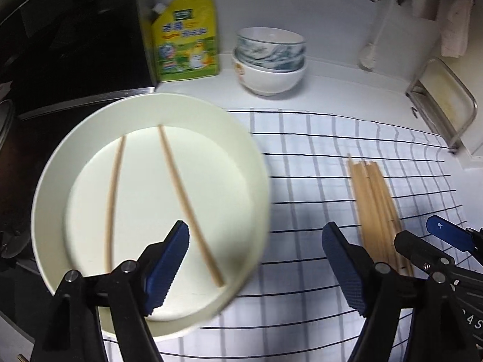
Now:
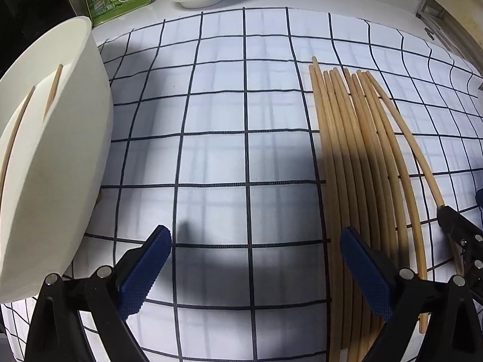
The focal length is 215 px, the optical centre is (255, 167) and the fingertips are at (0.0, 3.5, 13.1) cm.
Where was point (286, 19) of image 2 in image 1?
[332, 124]
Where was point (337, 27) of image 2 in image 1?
[360, 129]
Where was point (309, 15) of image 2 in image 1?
[345, 121]
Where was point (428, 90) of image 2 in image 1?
[409, 166]
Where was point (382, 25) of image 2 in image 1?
[385, 124]
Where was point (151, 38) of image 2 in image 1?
[243, 123]
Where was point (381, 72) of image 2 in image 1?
[383, 159]
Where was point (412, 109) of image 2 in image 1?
[399, 182]
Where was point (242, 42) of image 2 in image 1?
[308, 140]
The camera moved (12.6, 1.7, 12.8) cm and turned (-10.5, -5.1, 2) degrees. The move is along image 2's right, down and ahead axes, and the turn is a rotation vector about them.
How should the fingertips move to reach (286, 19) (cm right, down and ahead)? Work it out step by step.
In image 1: (332, 124)
Lens distortion: noticeable, but triangulation still works here
Without the rotation = (332, 124) rotated by (10.5, 5.1, -2) degrees = (357, 75)
Shift in x = 357 - 286 = 71 px
Pixels from centre = 357 - 255 = 102 px
Depth = (focal length × move right - pixels from centre × move ahead) / shift = (215 × 12.6 - 102 × 12.8) / 71 = (2709 - 1305.6) / 71 = 1403.4 / 71 = 19.8 cm
Right of the camera ≈ 3.4 cm
Down from the camera ≈ -16.6 cm
Offset = (right, down, depth) - fingertips = (3.4, -16.6, 19.8) - (0.0, 3.5, 13.1) = (3.4, -20.1, 6.7) cm
Between the fingers? no
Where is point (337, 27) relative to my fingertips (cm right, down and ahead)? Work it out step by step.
In image 1: (360, 129)
Lens distortion: too large to triangulate
Estimated depth ≈ 18.7 cm
Right of the camera ≈ 9.0 cm
Down from the camera ≈ -15.4 cm
Offset = (right, down, depth) - fingertips = (9.0, -15.4, 18.7) - (0.0, 3.5, 13.1) = (9.0, -18.9, 5.6) cm
Between the fingers? no
